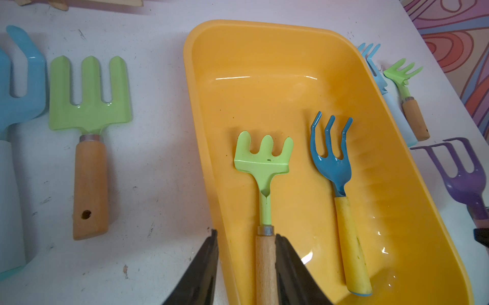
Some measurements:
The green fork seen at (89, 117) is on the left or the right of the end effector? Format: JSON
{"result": "left"}
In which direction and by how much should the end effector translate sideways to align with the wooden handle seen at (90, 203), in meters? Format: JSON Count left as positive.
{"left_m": 0.13}
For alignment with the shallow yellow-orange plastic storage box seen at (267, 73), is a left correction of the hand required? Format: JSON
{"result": false}
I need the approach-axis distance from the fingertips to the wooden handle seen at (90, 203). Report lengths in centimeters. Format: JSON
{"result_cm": 5}
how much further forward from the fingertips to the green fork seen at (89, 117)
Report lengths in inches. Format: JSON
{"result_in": 4}
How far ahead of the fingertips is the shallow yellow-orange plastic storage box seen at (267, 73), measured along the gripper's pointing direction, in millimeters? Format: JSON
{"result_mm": 224}
